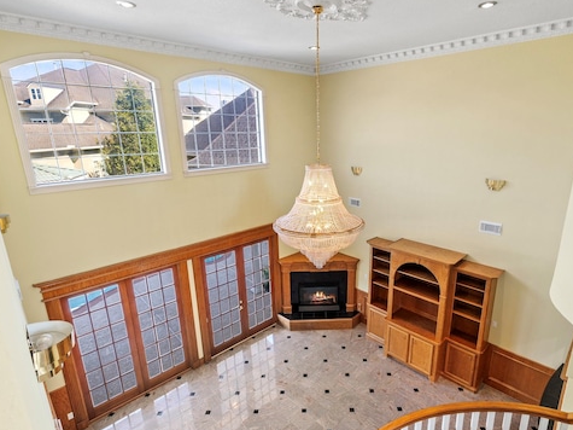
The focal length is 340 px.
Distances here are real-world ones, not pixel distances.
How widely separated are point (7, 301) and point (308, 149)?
6.24m

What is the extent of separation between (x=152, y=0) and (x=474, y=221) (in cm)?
495

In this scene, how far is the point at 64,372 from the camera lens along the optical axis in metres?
4.90

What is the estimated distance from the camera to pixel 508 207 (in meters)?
4.62

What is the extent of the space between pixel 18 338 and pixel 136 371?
191 inches

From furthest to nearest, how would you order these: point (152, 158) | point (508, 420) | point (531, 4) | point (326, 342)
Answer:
1. point (326, 342)
2. point (152, 158)
3. point (531, 4)
4. point (508, 420)

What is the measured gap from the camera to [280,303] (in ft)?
24.3

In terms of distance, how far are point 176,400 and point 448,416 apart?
15.0 ft

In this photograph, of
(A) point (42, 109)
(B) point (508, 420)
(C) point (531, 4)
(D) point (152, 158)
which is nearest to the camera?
(B) point (508, 420)

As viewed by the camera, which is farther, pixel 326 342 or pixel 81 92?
pixel 326 342

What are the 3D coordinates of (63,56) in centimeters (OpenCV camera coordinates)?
(-262, -188, 439)

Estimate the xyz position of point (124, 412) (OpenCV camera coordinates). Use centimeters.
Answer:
(-242, 299, 537)

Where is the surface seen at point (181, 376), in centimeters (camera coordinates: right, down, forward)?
(-178, 279, 605)

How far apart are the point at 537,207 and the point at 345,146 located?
3524 millimetres

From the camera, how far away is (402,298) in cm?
618

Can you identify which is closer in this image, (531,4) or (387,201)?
(531,4)

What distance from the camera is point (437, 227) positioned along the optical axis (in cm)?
554

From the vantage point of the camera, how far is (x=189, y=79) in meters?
5.49

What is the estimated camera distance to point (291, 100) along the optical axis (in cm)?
676

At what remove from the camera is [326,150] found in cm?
719

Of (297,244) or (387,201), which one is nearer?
(297,244)

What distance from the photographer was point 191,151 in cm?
573

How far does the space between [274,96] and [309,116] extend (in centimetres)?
93
